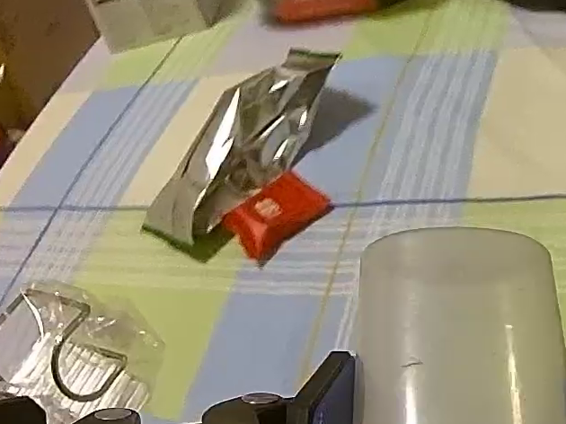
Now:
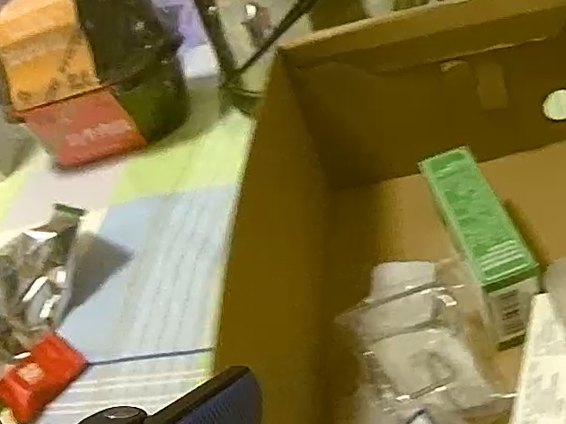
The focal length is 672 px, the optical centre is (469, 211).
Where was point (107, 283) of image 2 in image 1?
[345, 132]
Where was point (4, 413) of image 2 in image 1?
[226, 248]
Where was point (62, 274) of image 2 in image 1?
[305, 115]
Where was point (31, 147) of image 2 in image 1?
[239, 0]
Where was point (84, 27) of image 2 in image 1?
out of view
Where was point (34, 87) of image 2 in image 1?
out of view
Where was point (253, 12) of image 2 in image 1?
out of view
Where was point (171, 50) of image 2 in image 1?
out of view
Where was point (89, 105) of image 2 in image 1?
out of view
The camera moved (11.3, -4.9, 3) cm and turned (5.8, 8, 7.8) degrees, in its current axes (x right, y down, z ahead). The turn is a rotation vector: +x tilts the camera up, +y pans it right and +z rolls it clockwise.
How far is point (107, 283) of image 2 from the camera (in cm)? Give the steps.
In image 1: (345, 132)
Lens distortion: too large to triangulate
Depth ~ 46.5 cm
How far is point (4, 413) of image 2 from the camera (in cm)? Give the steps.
In image 1: (226, 248)
Lens distortion: too large to triangulate
Depth ~ 37.9 cm
